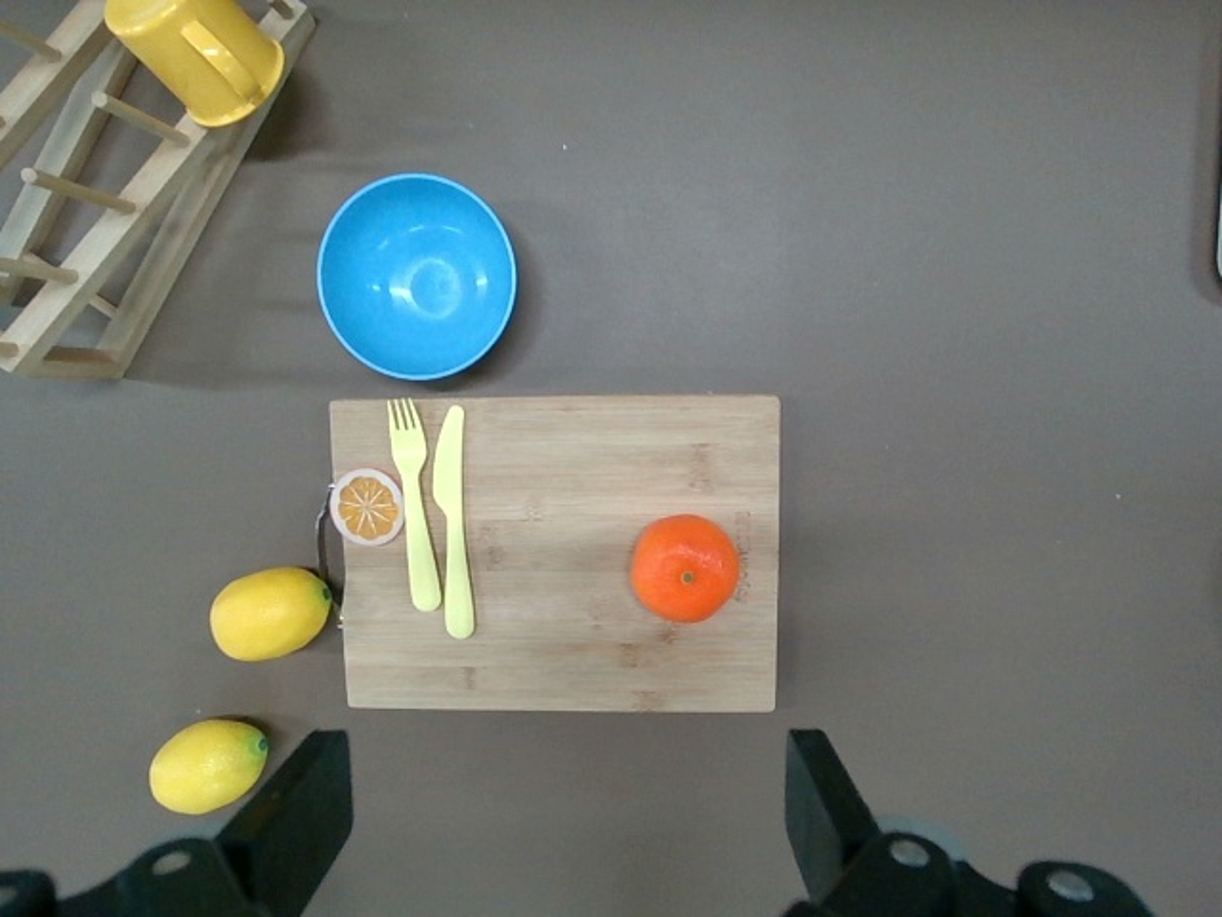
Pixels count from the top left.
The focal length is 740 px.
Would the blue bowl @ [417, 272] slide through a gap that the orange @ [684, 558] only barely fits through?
no
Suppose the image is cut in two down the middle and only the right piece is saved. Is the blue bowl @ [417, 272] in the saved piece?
no
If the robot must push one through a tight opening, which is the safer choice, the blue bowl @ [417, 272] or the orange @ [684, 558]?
the orange
